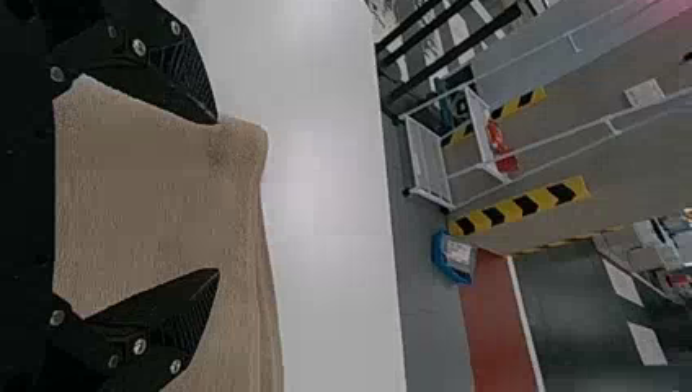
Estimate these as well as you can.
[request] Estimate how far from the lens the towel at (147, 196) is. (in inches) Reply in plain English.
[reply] The distance from the camera to the towel at (147, 196) is 10.8 inches.
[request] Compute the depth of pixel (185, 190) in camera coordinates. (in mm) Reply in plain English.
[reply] Pixel (185, 190) appears at a camera distance of 292 millimeters.
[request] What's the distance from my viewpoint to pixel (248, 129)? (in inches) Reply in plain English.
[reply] Along the camera's viewing axis, pixel (248, 129) is 12.8 inches out.
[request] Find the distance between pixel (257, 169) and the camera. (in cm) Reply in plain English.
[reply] In camera coordinates, pixel (257, 169) has a depth of 32.4 centimeters.
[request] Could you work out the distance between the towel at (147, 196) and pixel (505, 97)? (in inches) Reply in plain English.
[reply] The Euclidean distance from the towel at (147, 196) to pixel (505, 97) measures 94.5 inches.
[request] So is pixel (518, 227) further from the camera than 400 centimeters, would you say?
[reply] nope
